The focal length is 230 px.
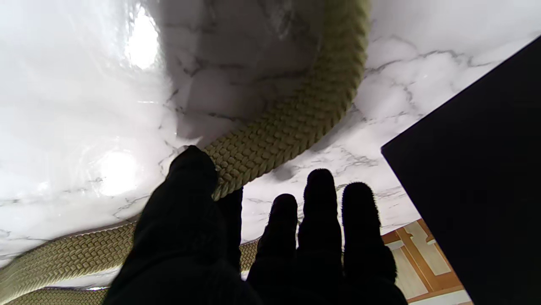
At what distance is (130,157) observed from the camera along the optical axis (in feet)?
0.406

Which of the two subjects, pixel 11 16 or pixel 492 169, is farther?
pixel 492 169

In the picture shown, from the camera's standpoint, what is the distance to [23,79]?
80 mm

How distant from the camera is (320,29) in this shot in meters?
0.086

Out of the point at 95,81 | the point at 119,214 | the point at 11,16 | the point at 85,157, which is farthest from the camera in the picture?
the point at 119,214

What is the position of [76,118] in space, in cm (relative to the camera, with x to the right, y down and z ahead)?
(-8.0, -1.8, 9.7)

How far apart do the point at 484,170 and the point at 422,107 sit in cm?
4.7

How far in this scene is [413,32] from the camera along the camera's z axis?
98 millimetres

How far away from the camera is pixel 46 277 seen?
0.538 feet

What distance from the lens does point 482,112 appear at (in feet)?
0.416

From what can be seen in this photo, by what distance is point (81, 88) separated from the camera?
0.087 m

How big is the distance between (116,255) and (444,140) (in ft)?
0.763

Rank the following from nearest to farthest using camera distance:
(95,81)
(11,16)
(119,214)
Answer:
1. (11,16)
2. (95,81)
3. (119,214)

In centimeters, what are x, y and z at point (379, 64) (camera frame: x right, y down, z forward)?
(5.4, -4.6, 10.8)

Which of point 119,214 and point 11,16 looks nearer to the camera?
point 11,16

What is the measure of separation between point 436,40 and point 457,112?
0.181 feet

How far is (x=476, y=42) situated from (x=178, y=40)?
13.6 centimetres

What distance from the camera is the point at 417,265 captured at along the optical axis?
1.531 ft

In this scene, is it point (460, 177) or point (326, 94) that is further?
point (460, 177)

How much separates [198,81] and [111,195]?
104mm

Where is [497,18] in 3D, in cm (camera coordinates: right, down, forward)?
(10.4, -6.4, 10.1)

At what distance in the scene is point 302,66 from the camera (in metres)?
0.098

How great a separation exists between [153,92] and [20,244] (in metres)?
0.179
